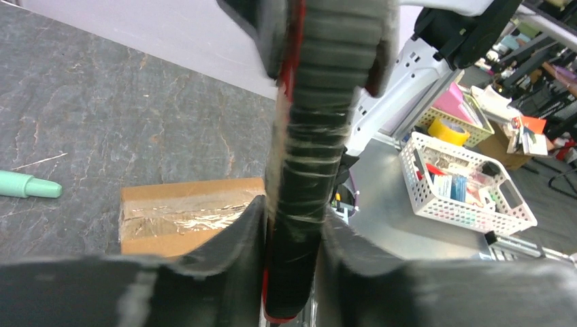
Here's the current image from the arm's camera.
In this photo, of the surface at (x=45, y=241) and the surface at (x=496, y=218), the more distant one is the surface at (x=496, y=218).
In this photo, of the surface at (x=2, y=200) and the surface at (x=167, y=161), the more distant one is the surface at (x=167, y=161).
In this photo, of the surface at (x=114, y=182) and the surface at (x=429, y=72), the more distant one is the surface at (x=114, y=182).
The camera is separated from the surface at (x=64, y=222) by 40.3 cm.
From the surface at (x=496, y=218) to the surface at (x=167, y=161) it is 71.7 cm.
